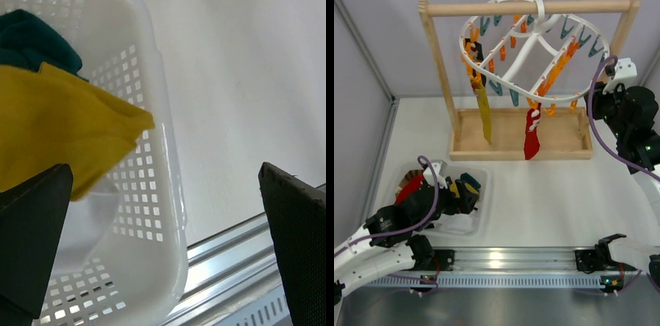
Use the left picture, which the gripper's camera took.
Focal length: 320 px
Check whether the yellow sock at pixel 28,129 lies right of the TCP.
no
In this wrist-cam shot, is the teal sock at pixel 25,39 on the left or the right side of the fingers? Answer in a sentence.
To center on the teal sock at pixel 25,39, the arm must translate left.
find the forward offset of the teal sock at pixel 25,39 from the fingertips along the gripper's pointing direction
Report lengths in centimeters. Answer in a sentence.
The approach depth from the fingertips to the teal sock at pixel 25,39 is about 13.3 cm.
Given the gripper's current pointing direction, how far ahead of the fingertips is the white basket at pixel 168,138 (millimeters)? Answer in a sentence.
Along the gripper's pointing direction, the white basket at pixel 168,138 lies ahead of the fingertips by 76 mm.
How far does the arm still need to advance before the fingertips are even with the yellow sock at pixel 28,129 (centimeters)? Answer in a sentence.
The axial distance from the jaws to the yellow sock at pixel 28,129 is 2.5 cm.
